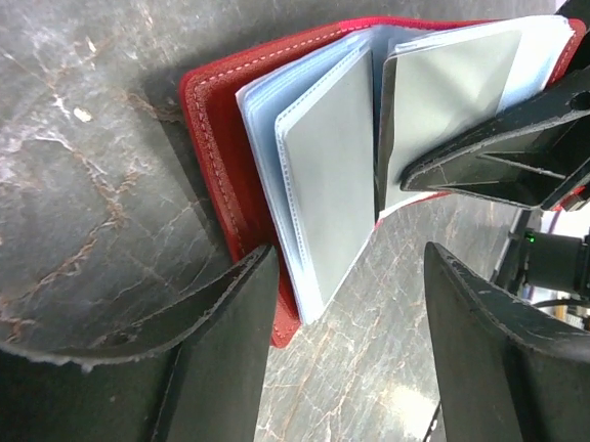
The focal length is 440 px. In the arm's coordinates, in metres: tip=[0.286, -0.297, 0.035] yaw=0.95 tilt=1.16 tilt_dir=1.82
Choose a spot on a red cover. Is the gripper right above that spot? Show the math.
Red cover: pixel (210, 86)
Spot straight below the gripper: (320, 248)
Offset right in the picture ≈ -0.042 m
Offset up in the picture ≈ 0.051 m
Picture right, in the arm's axes = (cos(yaw), sin(yaw)) = (cos(0.95), sin(0.95)) = (0.582, 0.813)
Picture up, in the arm's axes = (-sin(yaw), cos(yaw)) = (-0.813, 0.582)
Move = offset right · picture right + offset up · picture up = -0.042 · (0.582, 0.813) + 0.051 · (-0.813, 0.582) = (-0.066, -0.004) m
New position = tip + move = (0.286, -0.297) + (-0.066, -0.004) = (0.220, -0.301) m
Distance to move = √((-0.066)² + (-0.004)²) = 0.066 m
Lined up (within 0.02 m)? 0.066 ≥ 0.02, so no
